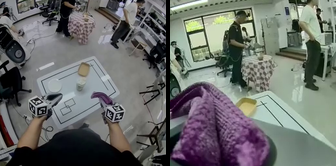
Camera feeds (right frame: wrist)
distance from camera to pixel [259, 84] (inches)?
about 80.7 inches
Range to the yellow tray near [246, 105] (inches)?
about 27.6 inches
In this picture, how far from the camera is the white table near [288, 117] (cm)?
about 60.4 centimetres
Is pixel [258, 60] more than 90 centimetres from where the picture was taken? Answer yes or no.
yes
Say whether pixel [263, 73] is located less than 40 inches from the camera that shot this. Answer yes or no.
no
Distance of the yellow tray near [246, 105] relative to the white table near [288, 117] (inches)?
about 10.6 inches
